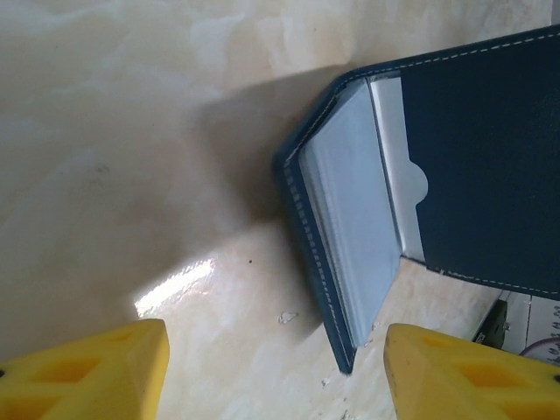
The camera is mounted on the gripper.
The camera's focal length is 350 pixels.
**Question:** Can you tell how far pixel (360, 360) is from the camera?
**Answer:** about 19.6 centimetres

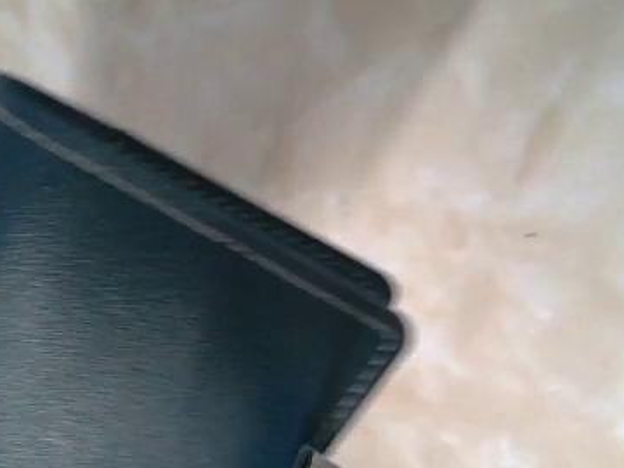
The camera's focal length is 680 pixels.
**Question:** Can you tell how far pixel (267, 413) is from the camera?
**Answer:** about 10.6 centimetres

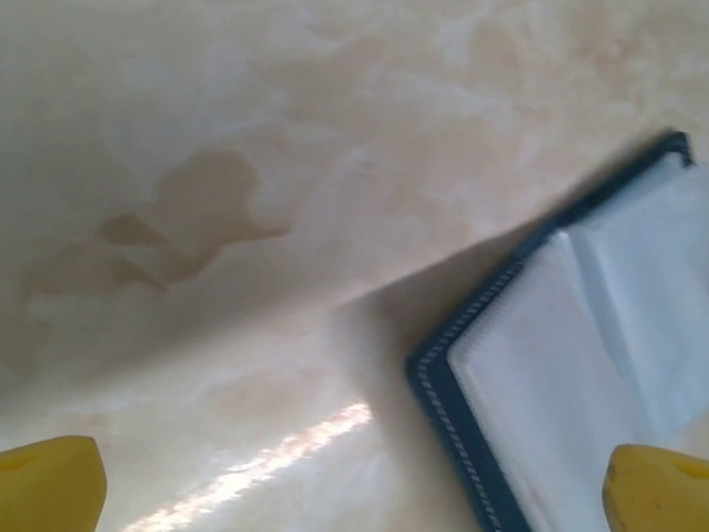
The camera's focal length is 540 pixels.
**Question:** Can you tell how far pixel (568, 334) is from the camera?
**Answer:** about 17.9 centimetres

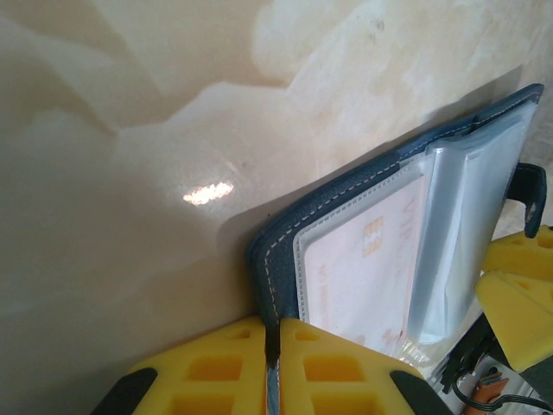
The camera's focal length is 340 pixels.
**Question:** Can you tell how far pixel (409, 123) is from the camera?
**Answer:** about 10.5 centimetres

